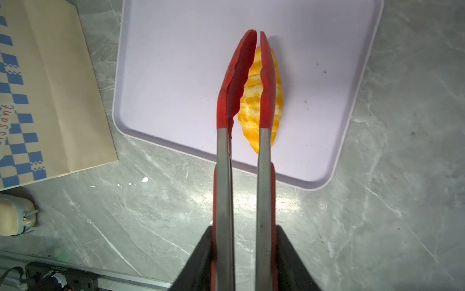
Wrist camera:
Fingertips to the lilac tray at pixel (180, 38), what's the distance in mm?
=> 285mm
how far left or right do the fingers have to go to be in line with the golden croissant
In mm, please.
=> right 11mm
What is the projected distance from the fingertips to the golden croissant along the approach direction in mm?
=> 141mm
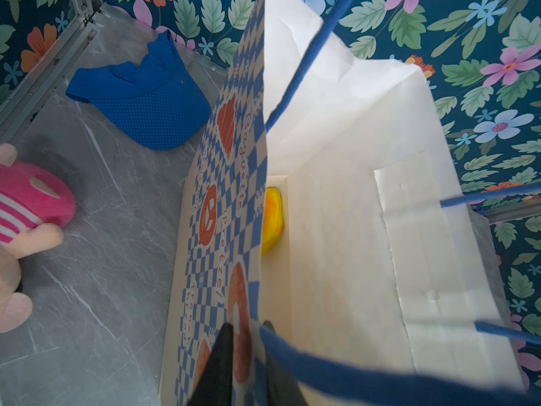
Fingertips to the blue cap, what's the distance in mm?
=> 357mm
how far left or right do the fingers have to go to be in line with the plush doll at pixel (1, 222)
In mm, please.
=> left 237mm
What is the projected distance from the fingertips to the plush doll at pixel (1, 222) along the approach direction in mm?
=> 131mm
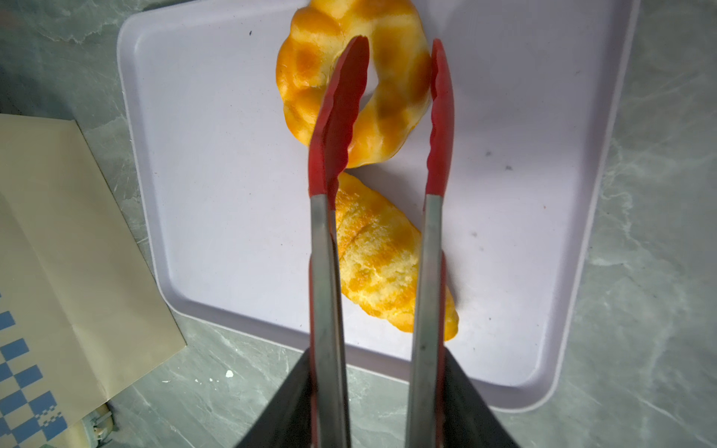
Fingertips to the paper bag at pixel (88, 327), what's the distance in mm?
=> 320mm
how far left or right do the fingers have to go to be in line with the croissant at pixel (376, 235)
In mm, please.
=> right 3mm
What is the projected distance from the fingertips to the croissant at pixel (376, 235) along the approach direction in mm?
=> 70mm
